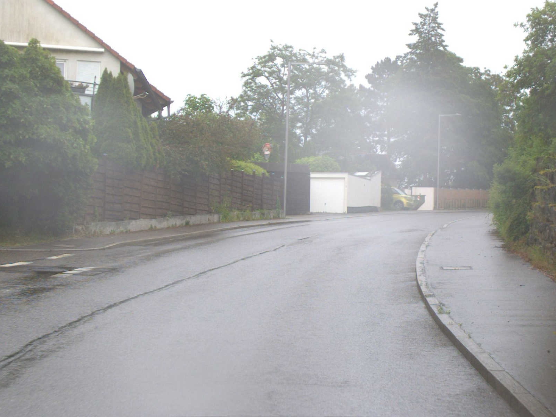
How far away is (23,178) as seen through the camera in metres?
28.2

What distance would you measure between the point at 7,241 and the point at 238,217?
22.3 meters

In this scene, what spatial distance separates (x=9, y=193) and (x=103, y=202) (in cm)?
443

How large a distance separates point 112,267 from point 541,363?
13207mm

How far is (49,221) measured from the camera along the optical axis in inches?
1218

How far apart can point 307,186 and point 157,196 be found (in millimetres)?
31518

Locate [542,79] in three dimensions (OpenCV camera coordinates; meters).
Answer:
(3.80, -1.84, 17.10)

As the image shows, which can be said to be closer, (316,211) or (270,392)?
(270,392)

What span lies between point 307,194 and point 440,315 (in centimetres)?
5495

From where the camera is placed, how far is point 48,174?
2866cm

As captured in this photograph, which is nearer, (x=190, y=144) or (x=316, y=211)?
(x=190, y=144)

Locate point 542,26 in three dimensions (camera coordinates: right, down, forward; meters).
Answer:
(3.92, -2.67, 17.66)

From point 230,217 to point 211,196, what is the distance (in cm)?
269

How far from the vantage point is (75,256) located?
25926mm

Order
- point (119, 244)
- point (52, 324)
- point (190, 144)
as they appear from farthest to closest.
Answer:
point (190, 144) → point (119, 244) → point (52, 324)

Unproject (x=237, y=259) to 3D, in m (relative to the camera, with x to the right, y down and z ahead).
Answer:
(-0.88, 1.10, 25.84)

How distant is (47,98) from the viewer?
1074 inches

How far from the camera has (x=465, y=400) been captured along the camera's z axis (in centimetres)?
908

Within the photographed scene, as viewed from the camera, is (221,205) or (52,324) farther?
(221,205)

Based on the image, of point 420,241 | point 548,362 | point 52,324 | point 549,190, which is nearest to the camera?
point 548,362

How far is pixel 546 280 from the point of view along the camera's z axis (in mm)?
19641

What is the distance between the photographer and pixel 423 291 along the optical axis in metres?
19.0

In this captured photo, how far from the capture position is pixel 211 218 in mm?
45653
